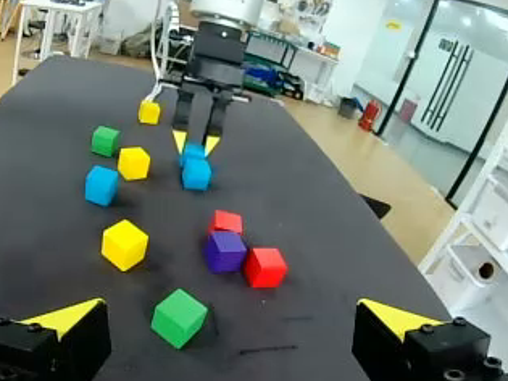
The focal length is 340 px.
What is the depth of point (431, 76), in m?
3.720
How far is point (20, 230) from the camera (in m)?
0.282
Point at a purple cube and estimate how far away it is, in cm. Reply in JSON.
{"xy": [224, 246], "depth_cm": 33.0}
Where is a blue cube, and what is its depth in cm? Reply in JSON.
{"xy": [102, 181], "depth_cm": 34.9}
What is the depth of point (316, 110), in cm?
463.0
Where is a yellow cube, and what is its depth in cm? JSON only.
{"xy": [124, 244], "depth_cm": 28.3}
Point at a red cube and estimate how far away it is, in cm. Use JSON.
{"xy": [263, 262], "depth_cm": 32.8}
